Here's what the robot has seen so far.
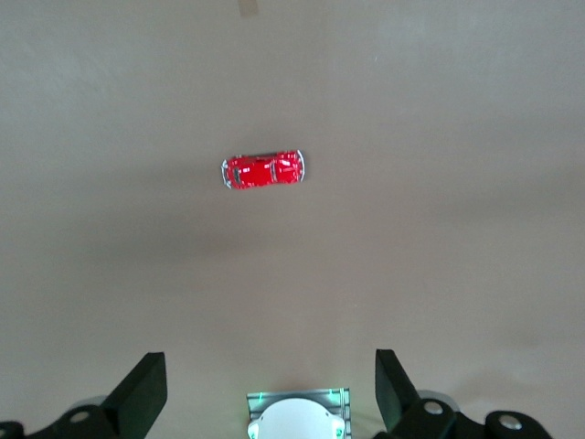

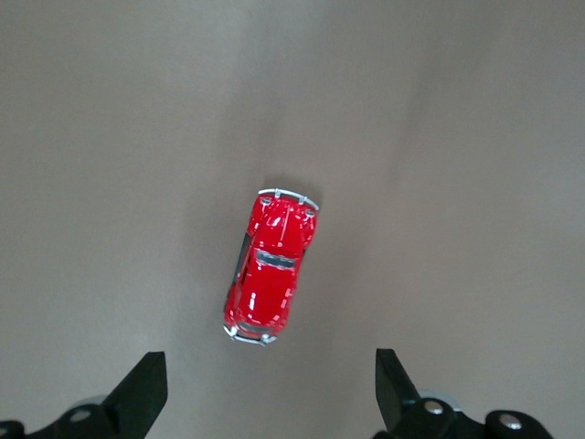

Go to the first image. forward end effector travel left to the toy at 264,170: 0.334m
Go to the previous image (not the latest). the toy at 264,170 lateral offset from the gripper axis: left 0.032m
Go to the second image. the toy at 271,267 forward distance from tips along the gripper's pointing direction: 0.074m
